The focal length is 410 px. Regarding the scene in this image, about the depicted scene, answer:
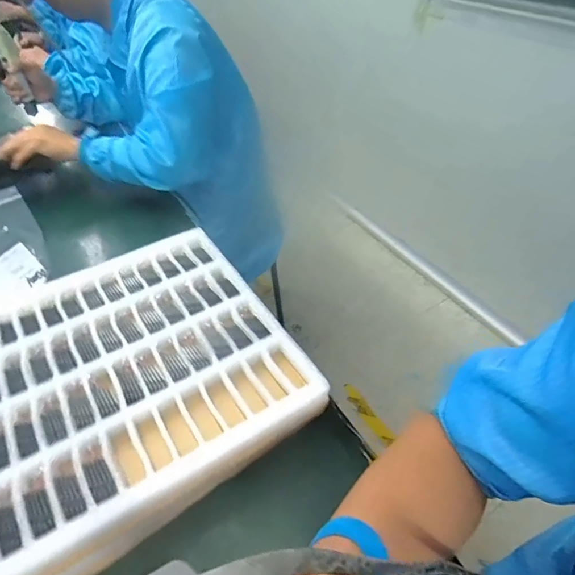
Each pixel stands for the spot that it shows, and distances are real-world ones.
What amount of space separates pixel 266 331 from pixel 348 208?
1.431m

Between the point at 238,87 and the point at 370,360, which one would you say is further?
the point at 370,360

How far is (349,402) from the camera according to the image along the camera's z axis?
1257 mm

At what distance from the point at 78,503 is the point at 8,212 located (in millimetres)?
394

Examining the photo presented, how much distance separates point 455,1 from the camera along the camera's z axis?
43.13 inches

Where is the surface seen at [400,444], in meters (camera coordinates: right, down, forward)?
(0.098, 0.136, 0.351)

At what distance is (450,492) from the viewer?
322mm

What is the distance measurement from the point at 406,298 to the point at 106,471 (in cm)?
132.3

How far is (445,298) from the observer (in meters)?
1.527

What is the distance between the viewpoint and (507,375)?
30.5 cm

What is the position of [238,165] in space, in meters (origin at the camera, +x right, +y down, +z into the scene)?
(-0.113, -0.287, 0.982)

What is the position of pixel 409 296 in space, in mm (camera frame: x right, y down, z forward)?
(464, 34, 1549)

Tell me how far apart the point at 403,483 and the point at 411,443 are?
36 millimetres

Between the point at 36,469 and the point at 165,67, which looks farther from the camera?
the point at 165,67

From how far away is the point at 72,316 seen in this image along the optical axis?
51.4cm

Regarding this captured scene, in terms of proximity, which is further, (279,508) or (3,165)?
(3,165)

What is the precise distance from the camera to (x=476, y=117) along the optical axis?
1.667 metres

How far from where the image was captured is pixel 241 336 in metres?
0.477

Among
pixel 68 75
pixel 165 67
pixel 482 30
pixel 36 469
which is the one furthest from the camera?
pixel 482 30

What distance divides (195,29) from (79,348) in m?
0.580

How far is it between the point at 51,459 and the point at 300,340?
1104mm

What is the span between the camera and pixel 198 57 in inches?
28.97

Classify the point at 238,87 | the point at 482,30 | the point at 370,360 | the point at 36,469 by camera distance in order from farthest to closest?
1. the point at 370,360
2. the point at 482,30
3. the point at 238,87
4. the point at 36,469
